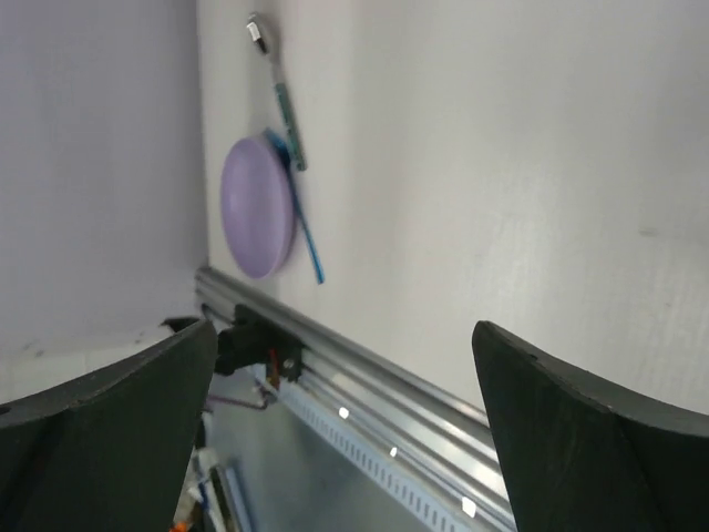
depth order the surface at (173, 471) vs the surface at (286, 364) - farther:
the surface at (286, 364)
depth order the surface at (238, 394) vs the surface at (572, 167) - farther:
the surface at (238, 394)
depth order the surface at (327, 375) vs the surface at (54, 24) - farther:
the surface at (54, 24)
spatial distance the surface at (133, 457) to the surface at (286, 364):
533mm
